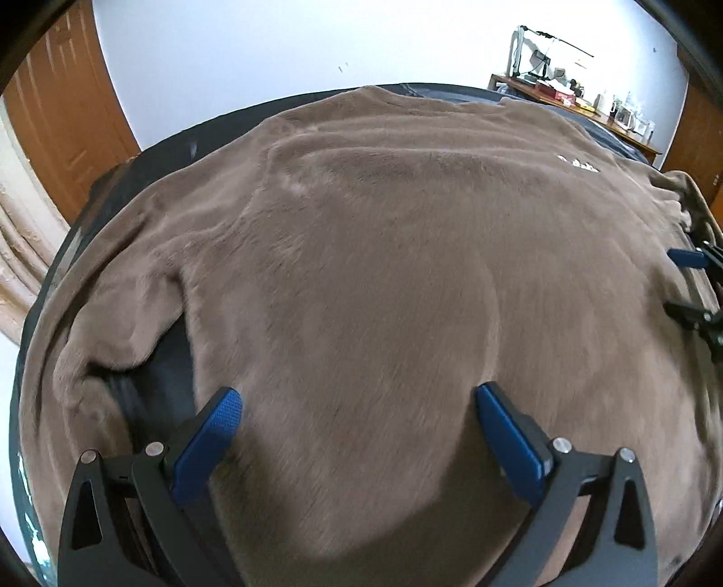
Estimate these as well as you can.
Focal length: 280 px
the surface at x=551, y=222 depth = 0.16 m
the surface at x=500, y=208 camera distance = 0.17 m
spatial distance the surface at x=470, y=207 to the surface at x=381, y=468 = 0.16 m
farther object (the surface at x=381, y=468 | the surface at x=470, y=207) = the surface at x=470, y=207
depth at the surface at x=485, y=323 = 0.12 m
the surface at x=224, y=157 ↔ the surface at x=551, y=222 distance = 0.29 m
the surface at x=547, y=186–the surface at x=500, y=208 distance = 0.08 m
